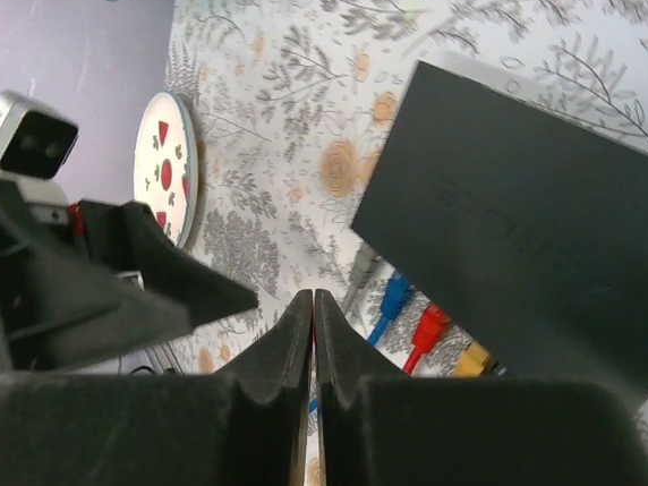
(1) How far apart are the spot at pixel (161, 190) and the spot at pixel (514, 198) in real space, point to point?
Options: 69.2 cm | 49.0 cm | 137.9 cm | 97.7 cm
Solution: 49.0 cm
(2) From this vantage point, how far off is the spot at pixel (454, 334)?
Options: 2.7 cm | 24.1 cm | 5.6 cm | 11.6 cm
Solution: 24.1 cm
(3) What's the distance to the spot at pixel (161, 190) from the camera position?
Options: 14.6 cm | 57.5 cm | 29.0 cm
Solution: 57.5 cm
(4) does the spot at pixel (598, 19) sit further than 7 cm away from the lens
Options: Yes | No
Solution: Yes
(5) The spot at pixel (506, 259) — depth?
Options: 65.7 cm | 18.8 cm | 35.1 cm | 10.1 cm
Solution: 18.8 cm
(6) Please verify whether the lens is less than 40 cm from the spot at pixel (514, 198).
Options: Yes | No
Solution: Yes
